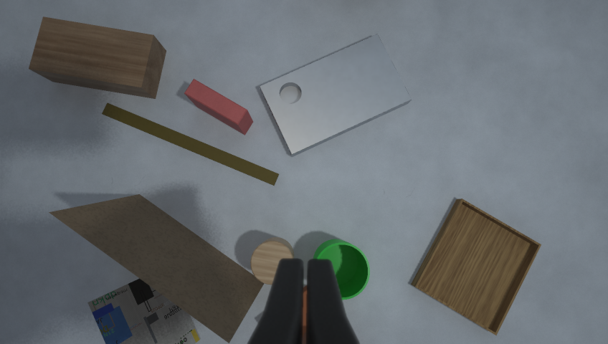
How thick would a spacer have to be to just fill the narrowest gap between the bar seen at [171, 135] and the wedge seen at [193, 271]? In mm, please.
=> 52 millimeters
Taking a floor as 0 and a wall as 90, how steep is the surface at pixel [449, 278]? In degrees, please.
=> 0°
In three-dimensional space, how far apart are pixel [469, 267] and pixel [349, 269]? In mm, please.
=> 103 millimeters
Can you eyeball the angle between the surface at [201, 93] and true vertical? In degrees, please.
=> 90°
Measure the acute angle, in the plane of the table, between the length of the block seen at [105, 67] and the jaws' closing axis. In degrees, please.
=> 8°
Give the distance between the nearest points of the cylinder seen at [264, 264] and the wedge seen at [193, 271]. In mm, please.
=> 8 millimeters
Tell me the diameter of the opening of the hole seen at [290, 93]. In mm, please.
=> 20 millimeters
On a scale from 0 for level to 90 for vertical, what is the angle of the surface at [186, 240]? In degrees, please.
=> 78°
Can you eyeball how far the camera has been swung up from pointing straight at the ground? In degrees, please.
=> 7°
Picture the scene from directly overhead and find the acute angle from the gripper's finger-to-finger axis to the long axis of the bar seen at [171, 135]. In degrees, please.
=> 21°
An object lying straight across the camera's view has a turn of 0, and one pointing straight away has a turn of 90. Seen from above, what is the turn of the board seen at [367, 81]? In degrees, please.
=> 25°
